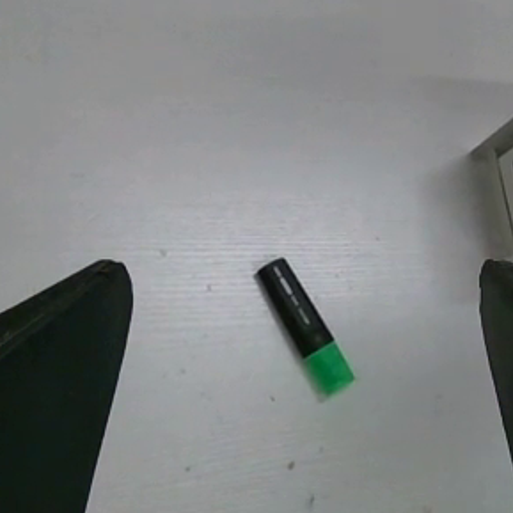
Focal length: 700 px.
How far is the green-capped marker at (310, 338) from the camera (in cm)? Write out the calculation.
Real size ≈ 10.5 cm
Opposite edges: (268, 263), (340, 390)
Size in the image = √((340 − 268)² + (390 − 263)²) = 146 px
Distance = focal length × real size / size in the image = 700 × 10.5 / 146 = 50.3 cm
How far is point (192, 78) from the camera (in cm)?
55.9
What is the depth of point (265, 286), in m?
0.515
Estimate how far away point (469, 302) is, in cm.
57.6
